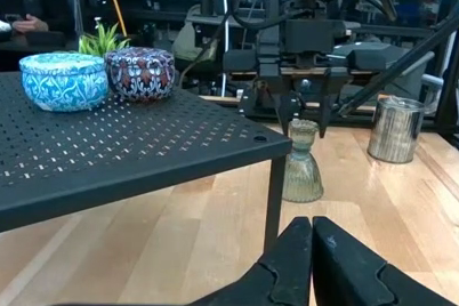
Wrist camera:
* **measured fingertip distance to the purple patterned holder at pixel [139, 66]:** 0.267m
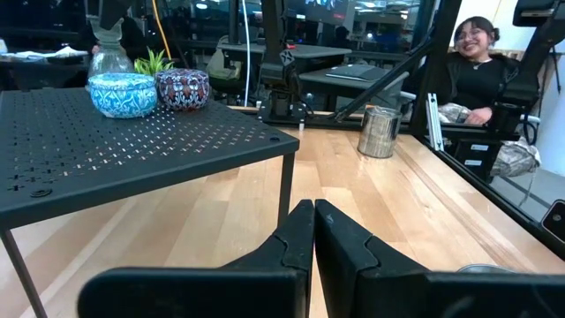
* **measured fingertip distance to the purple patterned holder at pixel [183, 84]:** 0.266m
